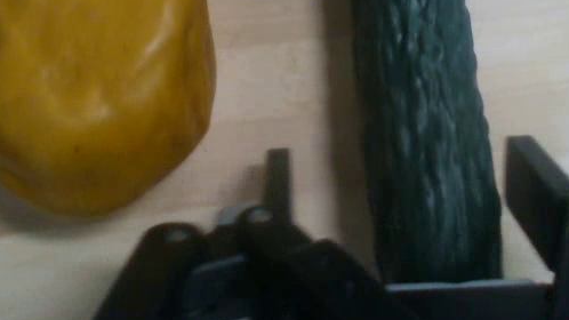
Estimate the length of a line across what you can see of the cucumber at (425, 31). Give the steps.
Actual span: about 3.3 cm
Edge pixels: (353, 39), (471, 26)
Span in the image = sqrt((471 - 353)^2 + (39 - 26)^2) = 119 px
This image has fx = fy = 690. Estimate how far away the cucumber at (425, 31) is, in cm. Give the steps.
Depth = focal length * actual span / span in the image = 690 * 3.3 / 119 = 19.1 cm
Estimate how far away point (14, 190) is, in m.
0.165
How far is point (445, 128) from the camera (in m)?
0.179
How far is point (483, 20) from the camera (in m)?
0.228
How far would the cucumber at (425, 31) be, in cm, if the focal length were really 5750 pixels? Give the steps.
Depth = focal length * actual span / span in the image = 5750 * 3.3 / 119 = 159.5 cm
